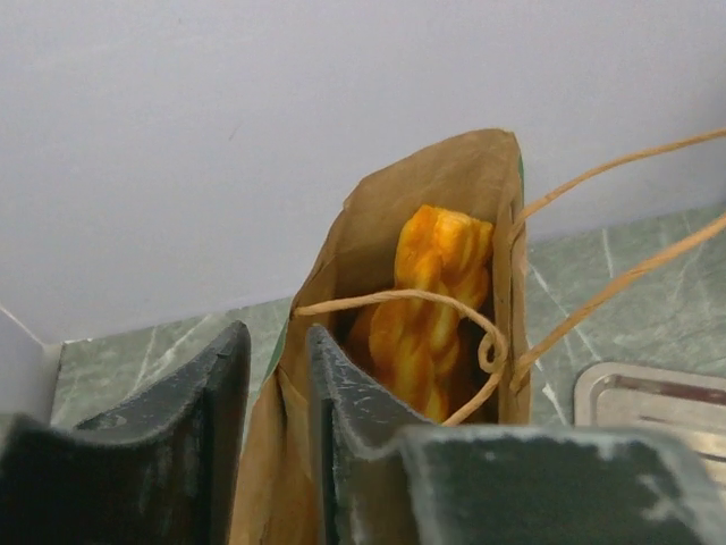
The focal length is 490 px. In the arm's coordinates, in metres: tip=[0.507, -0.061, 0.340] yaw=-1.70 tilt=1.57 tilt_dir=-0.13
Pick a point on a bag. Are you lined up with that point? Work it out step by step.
Bag: at (458, 176)
Where the gripper would land if lowered vertically: (378, 542)
Offset right in the picture: about 0.083 m
Offset up in the picture: about 0.143 m
Picture right, in the arm's axes = (cos(yaw), sin(yaw)) = (cos(-1.70), sin(-1.70)) = (-0.129, -0.992)
Picture up, in the arm's axes = (-sin(yaw), cos(yaw)) = (0.992, -0.129)
Move = offset right * picture right + offset up * picture up = 0.083 * (-0.129, -0.992) + 0.143 * (0.992, -0.129) = (0.131, -0.101) m
New position = tip + move = (0.507, -0.061) + (0.131, -0.101) = (0.638, -0.162) m
Length of the move = sqrt(0.131^2 + (-0.101)^2) = 0.165 m
Lined up (within 0.02 m)? 0.165 >= 0.02, so no
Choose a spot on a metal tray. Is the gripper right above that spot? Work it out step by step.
Metal tray: at (712, 411)
Where the gripper would land if lowered vertically: (378, 542)
Offset right in the picture: about 0.281 m
Offset up in the picture: about 0.086 m
Picture right, in the arm's axes = (cos(yaw), sin(yaw)) = (cos(-1.70), sin(-1.70)) = (-0.129, -0.992)
Picture up, in the arm's axes = (-sin(yaw), cos(yaw)) = (0.992, -0.129)
Move = offset right * picture right + offset up * picture up = 0.281 * (-0.129, -0.992) + 0.086 * (0.992, -0.129) = (0.049, -0.290) m
New position = tip + move = (0.507, -0.061) + (0.049, -0.290) = (0.556, -0.351) m
Length of the move = sqrt(0.049^2 + (-0.290)^2) = 0.294 m
Lined up (within 0.02 m)? 0.294 >= 0.02, so no
